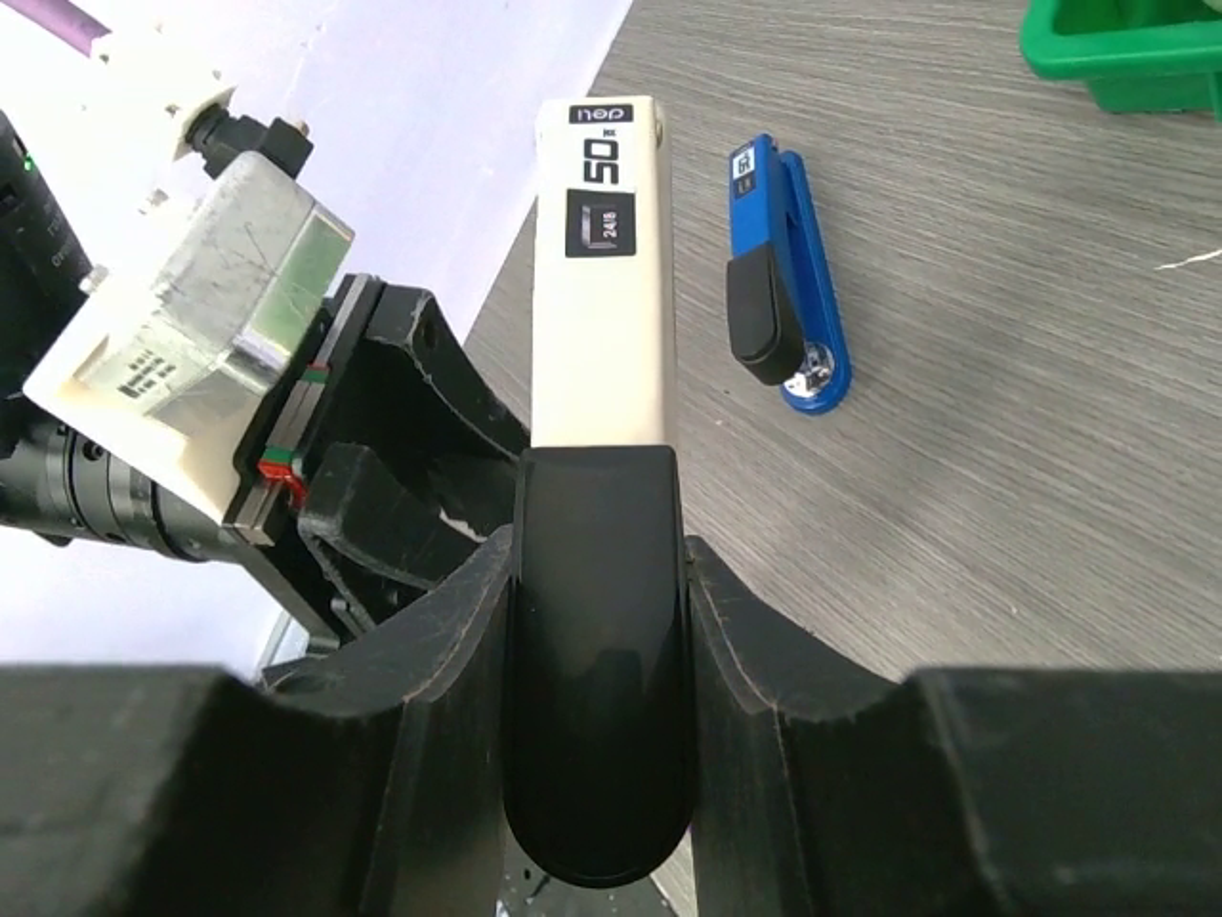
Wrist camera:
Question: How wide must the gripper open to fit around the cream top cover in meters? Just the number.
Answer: 0.024

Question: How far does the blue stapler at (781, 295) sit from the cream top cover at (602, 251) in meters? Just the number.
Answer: 0.224

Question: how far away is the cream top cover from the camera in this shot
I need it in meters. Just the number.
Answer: 0.135

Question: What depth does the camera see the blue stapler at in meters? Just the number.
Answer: 0.341

